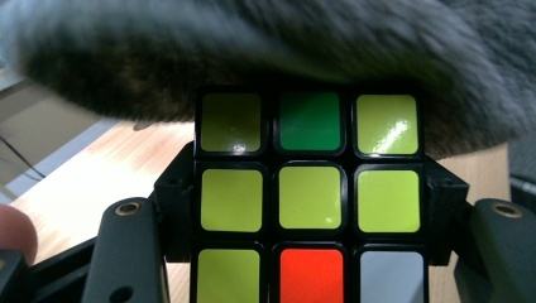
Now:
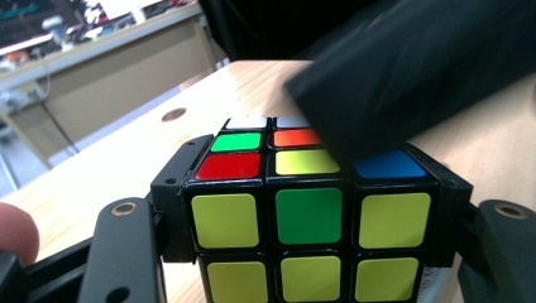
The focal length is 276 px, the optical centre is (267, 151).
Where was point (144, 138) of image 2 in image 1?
[119, 149]
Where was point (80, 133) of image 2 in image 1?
[40, 154]
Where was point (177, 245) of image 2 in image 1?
on the gripper
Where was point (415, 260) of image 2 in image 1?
moved
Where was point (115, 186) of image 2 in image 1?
[98, 201]
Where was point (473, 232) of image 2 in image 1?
on the gripper
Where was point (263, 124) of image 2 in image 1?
hidden
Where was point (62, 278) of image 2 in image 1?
on the gripper
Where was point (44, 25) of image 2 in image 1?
out of view
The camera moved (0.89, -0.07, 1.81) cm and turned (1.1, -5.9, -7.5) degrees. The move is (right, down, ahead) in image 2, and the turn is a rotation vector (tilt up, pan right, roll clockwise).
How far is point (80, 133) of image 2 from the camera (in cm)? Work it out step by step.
Match in image 1: (40, 154)
Lens distortion: small
With the camera's turn undone = (40, 154) rotated by (-1.1, 5.9, 7.5) degrees = (85, 133)
Parallax in x = 85 − 80 = 5 px, too small to triangulate
Depth ≈ 138.6 cm
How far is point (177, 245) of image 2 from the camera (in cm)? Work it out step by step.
Match in image 1: it moves with the camera, so can't triangulate
Depth ≈ 7.7 cm
